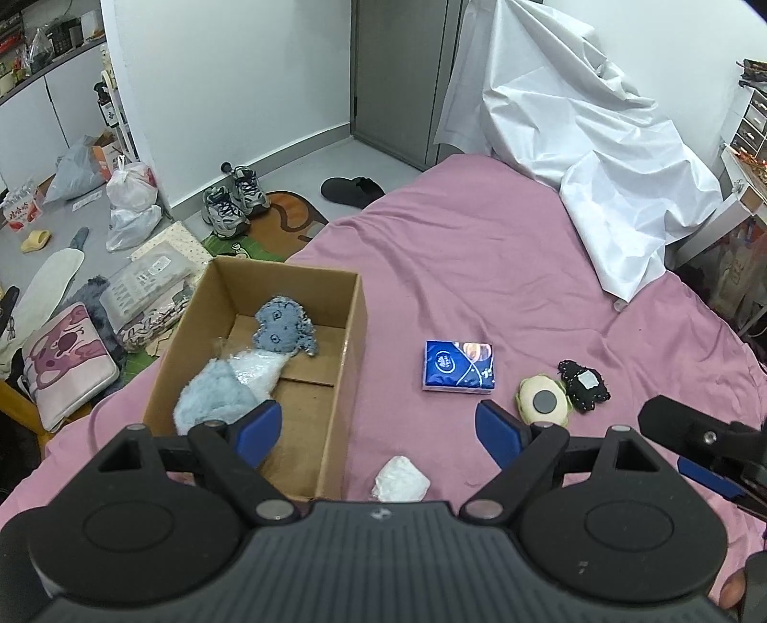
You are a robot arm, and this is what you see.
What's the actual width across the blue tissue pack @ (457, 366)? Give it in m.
0.071 m.

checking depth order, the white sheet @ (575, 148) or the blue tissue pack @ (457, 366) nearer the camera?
The blue tissue pack.

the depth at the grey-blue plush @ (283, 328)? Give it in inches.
13.5 in.

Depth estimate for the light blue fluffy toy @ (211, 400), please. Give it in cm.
24.7 cm.

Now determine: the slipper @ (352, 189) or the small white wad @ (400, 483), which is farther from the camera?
The slipper.

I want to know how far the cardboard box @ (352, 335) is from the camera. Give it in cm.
28.8 cm.

